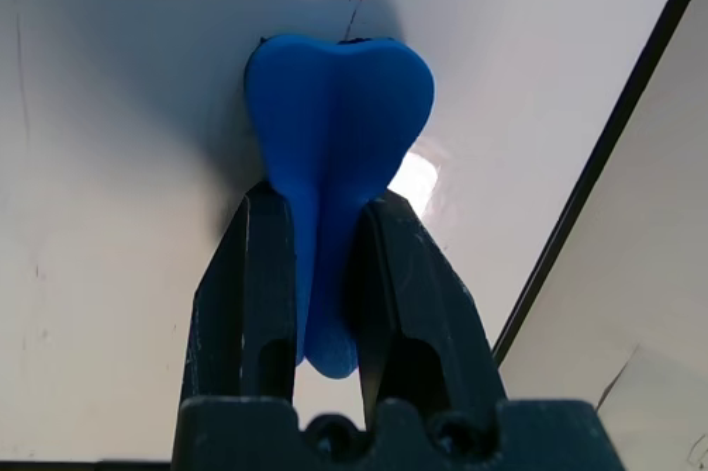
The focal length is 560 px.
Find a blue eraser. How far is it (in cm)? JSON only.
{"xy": [339, 123], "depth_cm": 10.3}
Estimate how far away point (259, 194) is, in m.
0.106
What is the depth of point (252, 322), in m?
0.078
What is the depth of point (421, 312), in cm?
8.2
